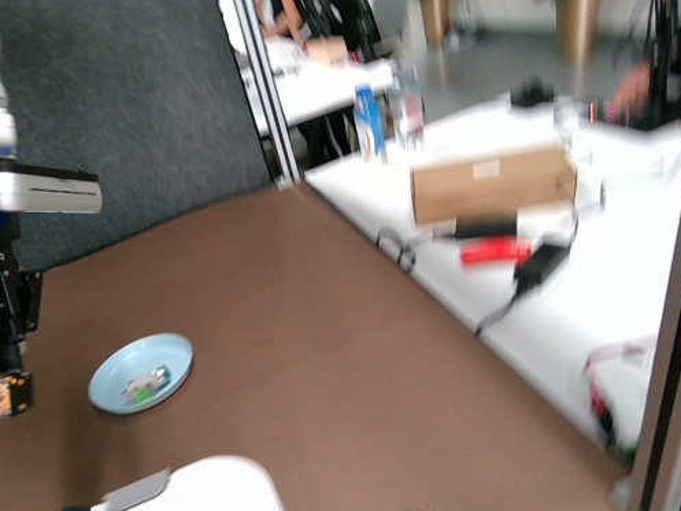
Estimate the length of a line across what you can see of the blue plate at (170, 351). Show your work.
Physical size ≈ 18.6 cm
Edge pixels: (92, 403), (190, 346)
Size in pixels = √((190 - 92)² + (403 - 346)²) = 113 px
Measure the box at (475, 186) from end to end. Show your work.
Physical size ≈ 29.6 cm
Edge pixels: (413, 195), (576, 174)
Size in pixels = √((576 - 413)² + (195 - 174)²) = 164 px
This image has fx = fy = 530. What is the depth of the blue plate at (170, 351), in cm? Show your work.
Depth = focal length × physical size / size in pixels = 530 × 18.6 / 113 = 87.2 cm
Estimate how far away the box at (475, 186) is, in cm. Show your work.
Depth = focal length × physical size / size in pixels = 530 × 29.6 / 164 = 95.7 cm
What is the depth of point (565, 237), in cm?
90.8
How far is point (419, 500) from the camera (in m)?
0.590
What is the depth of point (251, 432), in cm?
74.1
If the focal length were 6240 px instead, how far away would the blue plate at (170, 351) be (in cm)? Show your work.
Depth = focal length × physical size / size in pixels = 6240 × 18.6 / 113 = 1027.1 cm
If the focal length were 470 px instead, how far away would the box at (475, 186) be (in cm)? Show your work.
Depth = focal length × physical size / size in pixels = 470 × 29.6 / 164 = 84.8 cm
